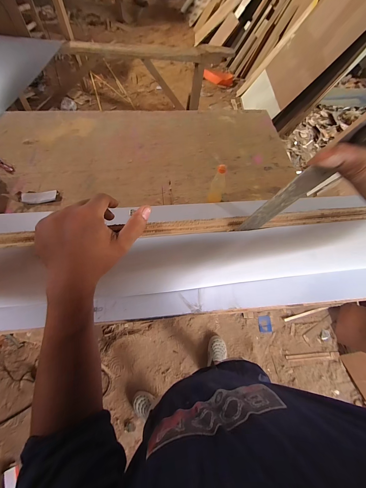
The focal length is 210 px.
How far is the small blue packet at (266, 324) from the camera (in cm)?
143.2
